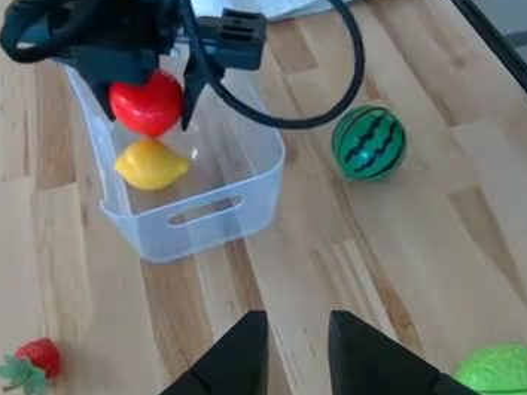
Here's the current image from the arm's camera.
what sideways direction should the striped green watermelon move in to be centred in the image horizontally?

left

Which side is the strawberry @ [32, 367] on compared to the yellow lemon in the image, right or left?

left

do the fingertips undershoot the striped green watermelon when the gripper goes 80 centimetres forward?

no

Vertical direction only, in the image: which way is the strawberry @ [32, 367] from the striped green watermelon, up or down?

down

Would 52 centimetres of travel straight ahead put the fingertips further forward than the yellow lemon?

yes

